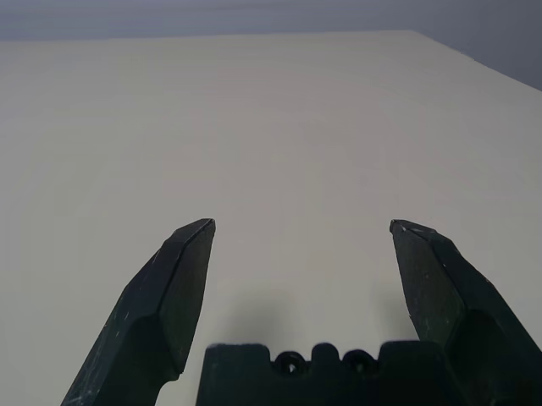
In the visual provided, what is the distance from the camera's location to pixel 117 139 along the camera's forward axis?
349 mm

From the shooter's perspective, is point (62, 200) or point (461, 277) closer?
point (461, 277)

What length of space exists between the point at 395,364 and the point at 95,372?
2.27 inches

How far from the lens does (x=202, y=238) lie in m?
0.11

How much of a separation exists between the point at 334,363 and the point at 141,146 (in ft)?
1.04

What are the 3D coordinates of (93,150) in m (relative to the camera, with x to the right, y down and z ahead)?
(-0.172, -0.053, 0.333)

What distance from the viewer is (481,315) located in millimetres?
76

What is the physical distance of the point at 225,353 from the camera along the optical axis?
0.215ft

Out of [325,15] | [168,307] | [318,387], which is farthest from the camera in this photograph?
[325,15]

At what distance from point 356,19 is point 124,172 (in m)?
0.72

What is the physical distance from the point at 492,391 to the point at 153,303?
0.08 meters

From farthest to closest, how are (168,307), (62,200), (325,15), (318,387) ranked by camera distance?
1. (325,15)
2. (62,200)
3. (168,307)
4. (318,387)

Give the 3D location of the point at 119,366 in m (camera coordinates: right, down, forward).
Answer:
(-0.030, 0.034, 0.069)

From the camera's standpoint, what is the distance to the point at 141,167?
30.4 cm

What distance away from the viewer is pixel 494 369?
7.2 centimetres

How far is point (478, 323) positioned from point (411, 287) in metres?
0.03

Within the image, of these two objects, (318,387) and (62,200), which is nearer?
(318,387)

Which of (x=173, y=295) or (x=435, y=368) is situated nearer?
(x=435, y=368)

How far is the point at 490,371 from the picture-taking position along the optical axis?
0.241ft

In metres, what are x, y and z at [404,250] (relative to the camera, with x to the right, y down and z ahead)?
(0.048, 0.017, 0.116)

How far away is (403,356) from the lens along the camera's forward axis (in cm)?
6.3

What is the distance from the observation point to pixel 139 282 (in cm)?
8.5

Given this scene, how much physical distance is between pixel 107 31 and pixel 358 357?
93.8 centimetres
